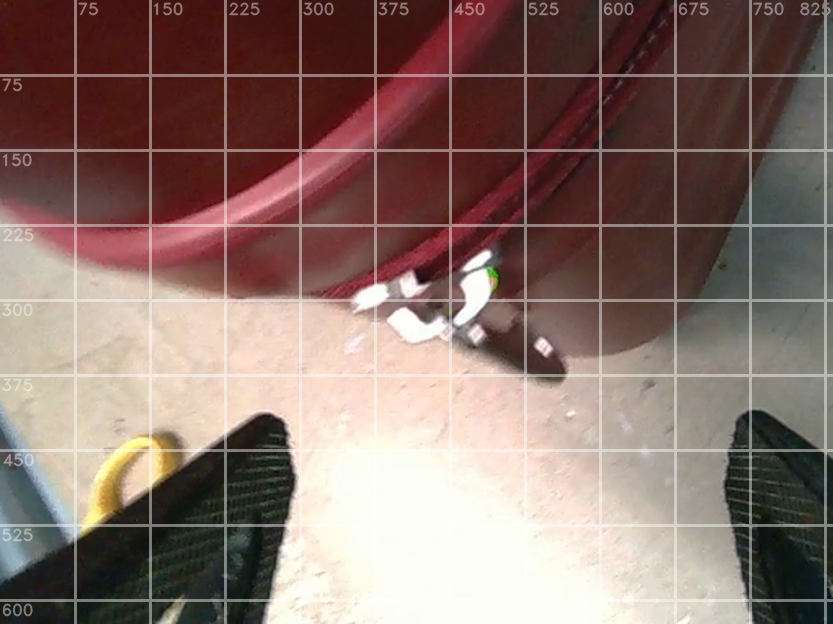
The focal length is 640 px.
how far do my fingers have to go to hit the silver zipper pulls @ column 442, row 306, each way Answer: Left by 0.7 cm; up by 3.6 cm; back by 1.5 cm.
